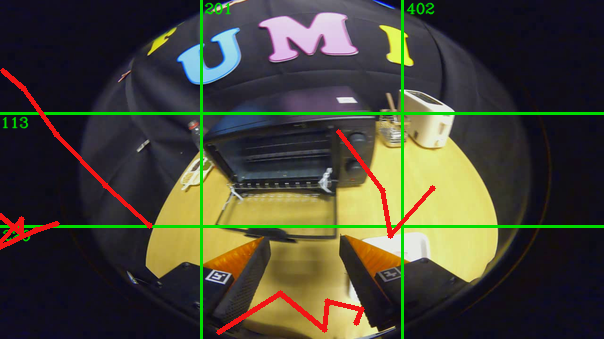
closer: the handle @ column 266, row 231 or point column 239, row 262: Point column 239, row 262.
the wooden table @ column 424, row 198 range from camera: 289 mm.
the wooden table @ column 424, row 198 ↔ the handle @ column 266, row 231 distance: 386 mm.
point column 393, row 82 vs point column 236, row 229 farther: Point column 393, row 82.
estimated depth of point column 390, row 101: 433 mm.
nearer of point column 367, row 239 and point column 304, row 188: Point column 367, row 239.
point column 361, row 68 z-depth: 475 mm.
